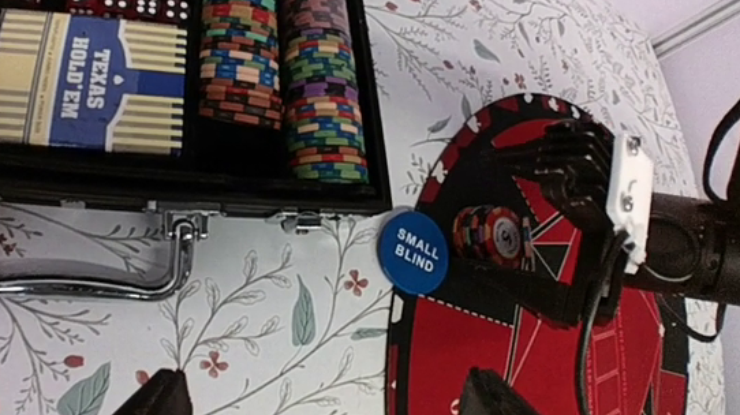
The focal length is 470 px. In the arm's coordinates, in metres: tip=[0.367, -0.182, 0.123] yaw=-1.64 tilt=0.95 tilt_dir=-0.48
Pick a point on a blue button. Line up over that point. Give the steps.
Blue button: pixel (413, 246)
Going straight down, the gripper lands at: (196, 365)
Offset right in the picture ≈ 0.118 m
Offset up in the picture ≈ 0.067 m
Picture right, in the arm's axes = (cos(yaw), sin(yaw)) = (cos(-1.64), sin(-1.64)) = (-0.069, -0.998)
Picture up, in the arm's axes = (-sin(yaw), cos(yaw)) = (0.998, -0.069)
Move = offset right * picture right + offset up * picture up = 0.118 * (-0.069, -0.998) + 0.067 * (0.998, -0.069) = (0.059, -0.122) m
Goal = tip + move = (0.367, -0.182) + (0.059, -0.122) = (0.426, -0.304) m
Distance to move = sqrt(0.059^2 + (-0.122)^2) = 0.136 m
Already lined up (within 0.02 m)? 0.136 >= 0.02, so no
